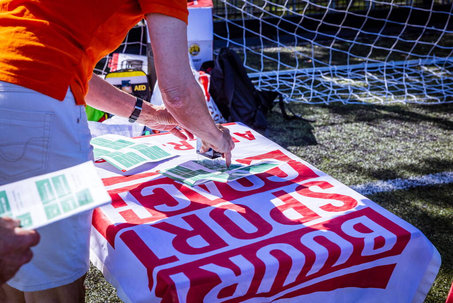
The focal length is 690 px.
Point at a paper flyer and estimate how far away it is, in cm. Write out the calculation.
Pixel: (215, 171)
Edge pixels: (158, 172), (281, 163)
Apparent span = √((281 - 158)² + (172 - 163)²) = 123 px
True span ≈ 35.1 cm
Distance = focal length · true span / apparent span = 690 · 35.1 / 123 = 196.9 cm
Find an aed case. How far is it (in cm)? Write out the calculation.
Pixel: (132, 80)
Edge pixels: (108, 73), (150, 92)
Apparent span = √((150 - 108)² + (92 - 73)²) = 46 px
True span ≈ 24.1 cm
Distance = focal length · true span / apparent span = 690 · 24.1 / 46 = 361.5 cm
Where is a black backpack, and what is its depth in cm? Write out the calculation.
Pixel: (238, 92)
Edge pixels: (215, 58), (265, 129)
Apparent span = √((265 - 215)² + (129 - 58)²) = 87 px
True span ≈ 47.4 cm
Distance = focal length · true span / apparent span = 690 · 47.4 / 87 = 375.9 cm
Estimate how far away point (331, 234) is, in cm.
165.4
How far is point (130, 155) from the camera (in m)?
2.078
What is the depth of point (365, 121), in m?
3.869
